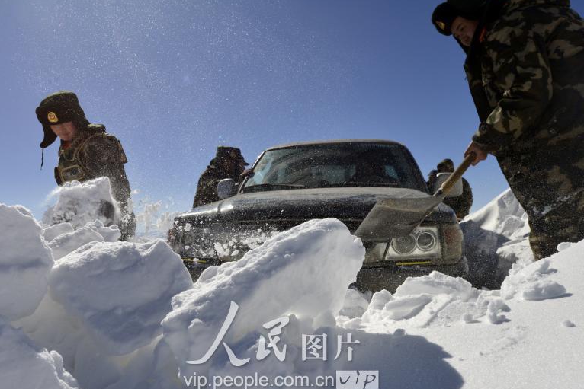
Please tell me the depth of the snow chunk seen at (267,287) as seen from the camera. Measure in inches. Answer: About 56.6 inches from the camera.
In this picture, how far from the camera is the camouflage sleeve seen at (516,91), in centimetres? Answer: Roughly 241.8 centimetres.
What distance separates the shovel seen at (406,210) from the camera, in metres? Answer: Roughly 2.302 metres from the viewpoint.
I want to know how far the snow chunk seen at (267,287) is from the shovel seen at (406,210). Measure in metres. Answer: My estimate is 1.067 metres.
